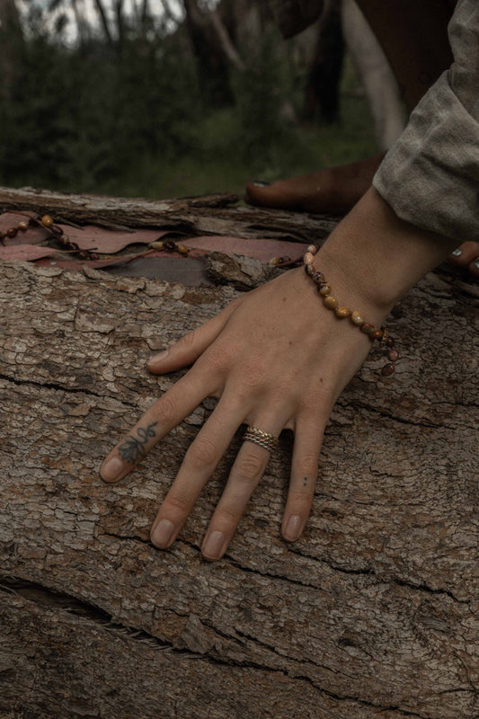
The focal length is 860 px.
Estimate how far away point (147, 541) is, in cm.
42.1
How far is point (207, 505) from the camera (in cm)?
43.0
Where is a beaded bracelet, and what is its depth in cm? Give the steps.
Position in the image: (350, 313)
Edges: (303, 257), (394, 368)
Span in the image = √((394 − 303)² + (368 − 257)²) = 144 px
Real span ≈ 7.3 cm
Depth = focal length × real span / span in the image = 860 × 7.3 / 144 = 43.6 cm
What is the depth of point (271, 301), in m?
0.438
